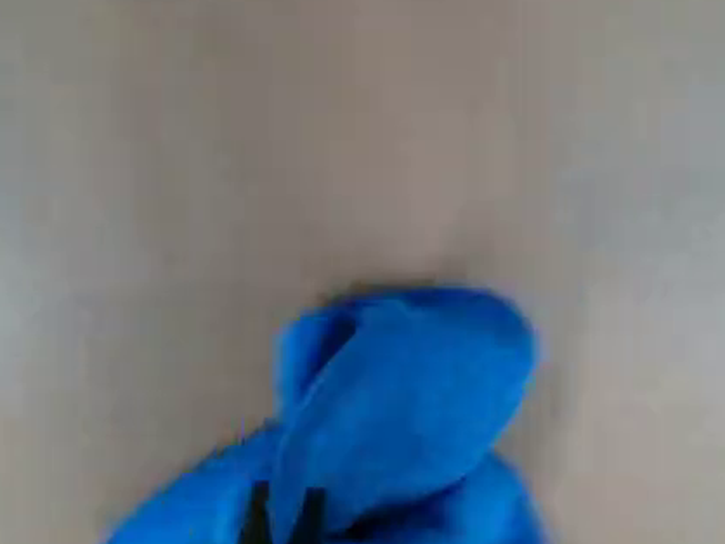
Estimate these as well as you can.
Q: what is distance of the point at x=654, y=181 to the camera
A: 8.1 in
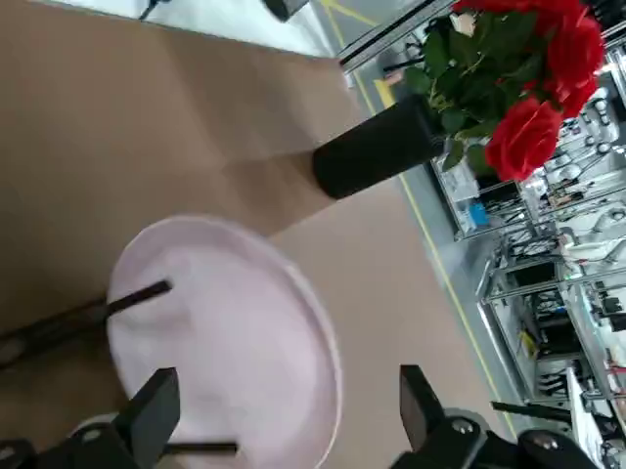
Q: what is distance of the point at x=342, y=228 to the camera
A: 24.4 in
